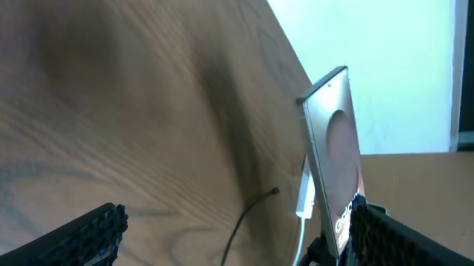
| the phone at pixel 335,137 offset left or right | Right: 8.3 cm |
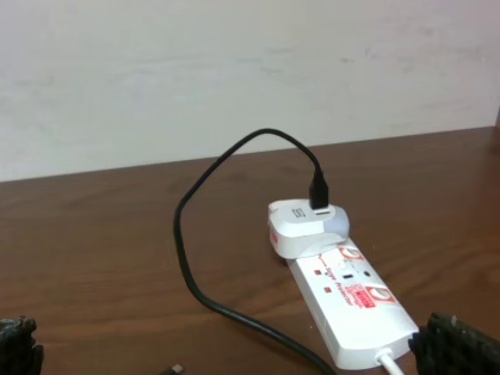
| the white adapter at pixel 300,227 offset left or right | Right: 7.0 cm |
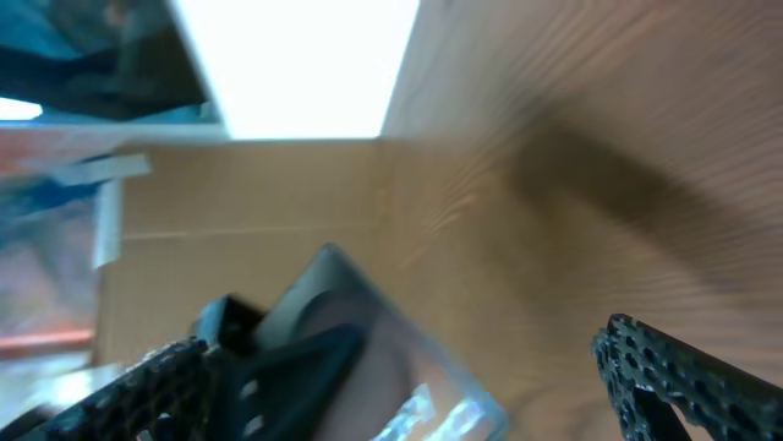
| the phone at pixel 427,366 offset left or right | Right: 1.7 cm |
